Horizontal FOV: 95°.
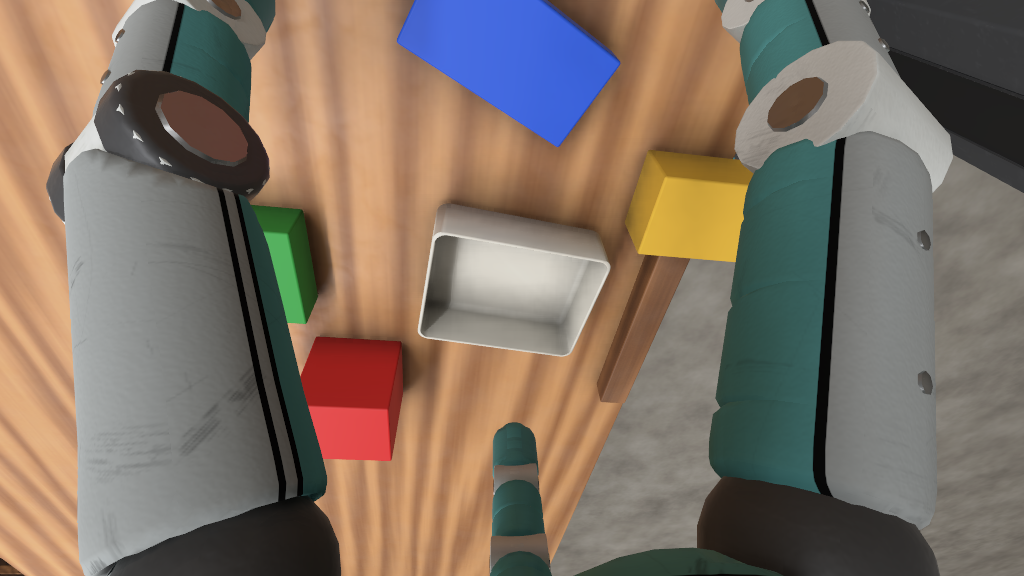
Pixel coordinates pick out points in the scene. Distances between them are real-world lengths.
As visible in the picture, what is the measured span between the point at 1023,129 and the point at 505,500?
36.47 inches

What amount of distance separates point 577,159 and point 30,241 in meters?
0.48

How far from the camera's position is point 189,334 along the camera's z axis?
44 millimetres

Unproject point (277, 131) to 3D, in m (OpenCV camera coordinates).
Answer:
(-0.179, -0.120, 0.359)

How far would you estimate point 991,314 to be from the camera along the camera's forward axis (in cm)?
174.7

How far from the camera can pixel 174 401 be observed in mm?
41

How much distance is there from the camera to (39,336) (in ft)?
1.58

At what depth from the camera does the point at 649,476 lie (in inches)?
94.68

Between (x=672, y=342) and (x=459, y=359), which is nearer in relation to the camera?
(x=459, y=359)

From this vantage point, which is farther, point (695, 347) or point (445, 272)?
point (695, 347)

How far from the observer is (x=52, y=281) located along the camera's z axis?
439mm

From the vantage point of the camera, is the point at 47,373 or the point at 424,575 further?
the point at 424,575

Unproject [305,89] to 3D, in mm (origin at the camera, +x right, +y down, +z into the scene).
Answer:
(-150, -144, 341)

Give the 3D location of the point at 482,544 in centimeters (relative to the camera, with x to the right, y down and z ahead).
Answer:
(-5.3, 46.3, 84.6)

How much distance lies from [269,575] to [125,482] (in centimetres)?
1.4

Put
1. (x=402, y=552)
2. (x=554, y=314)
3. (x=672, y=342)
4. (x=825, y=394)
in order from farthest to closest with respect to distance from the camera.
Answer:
(x=672, y=342) > (x=402, y=552) > (x=554, y=314) > (x=825, y=394)

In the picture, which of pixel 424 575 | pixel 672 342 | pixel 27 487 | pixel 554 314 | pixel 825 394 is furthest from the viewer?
pixel 672 342

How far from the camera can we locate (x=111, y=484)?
1.50 inches

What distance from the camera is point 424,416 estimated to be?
1.956 ft

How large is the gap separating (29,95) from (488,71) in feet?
1.08

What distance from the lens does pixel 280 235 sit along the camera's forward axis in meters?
0.37

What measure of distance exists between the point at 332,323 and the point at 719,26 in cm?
42.8

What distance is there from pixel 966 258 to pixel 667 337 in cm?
99.8
